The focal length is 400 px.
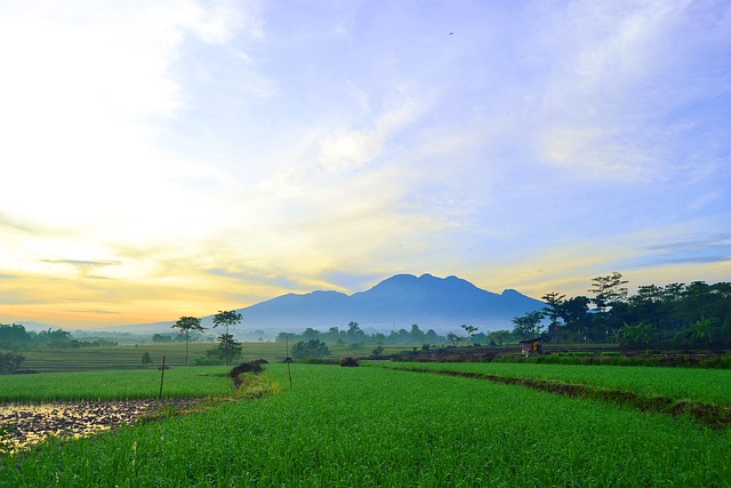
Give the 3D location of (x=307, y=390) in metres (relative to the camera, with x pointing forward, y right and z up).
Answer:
(21.02, -3.03, -7.68)

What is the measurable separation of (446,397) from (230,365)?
5818 cm

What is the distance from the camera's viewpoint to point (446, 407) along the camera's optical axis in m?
14.4

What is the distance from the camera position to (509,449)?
914cm

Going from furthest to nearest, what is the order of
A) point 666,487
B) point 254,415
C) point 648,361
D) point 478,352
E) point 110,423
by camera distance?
point 478,352
point 648,361
point 110,423
point 254,415
point 666,487

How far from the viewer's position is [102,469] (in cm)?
809

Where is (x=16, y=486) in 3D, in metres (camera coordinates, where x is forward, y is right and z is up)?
(7.51, -6.56, -4.55)

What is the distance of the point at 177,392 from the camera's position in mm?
24719

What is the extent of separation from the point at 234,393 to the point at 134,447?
51.3 ft

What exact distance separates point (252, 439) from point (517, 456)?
6235 millimetres

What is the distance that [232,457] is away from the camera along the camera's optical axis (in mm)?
8945

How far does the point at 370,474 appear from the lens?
7957mm

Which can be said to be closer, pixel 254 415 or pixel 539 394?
pixel 254 415

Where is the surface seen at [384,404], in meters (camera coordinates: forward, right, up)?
(15.45, 0.73, -6.18)

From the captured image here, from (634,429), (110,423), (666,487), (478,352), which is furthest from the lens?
(478,352)

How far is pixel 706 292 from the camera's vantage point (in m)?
69.8

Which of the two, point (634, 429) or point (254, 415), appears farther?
point (254, 415)

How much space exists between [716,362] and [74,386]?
4613 centimetres

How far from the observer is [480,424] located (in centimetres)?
1128

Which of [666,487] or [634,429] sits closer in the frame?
[666,487]

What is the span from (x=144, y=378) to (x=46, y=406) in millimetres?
12963

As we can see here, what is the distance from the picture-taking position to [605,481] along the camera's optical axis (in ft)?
24.7

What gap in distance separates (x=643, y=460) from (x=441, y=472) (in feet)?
14.2
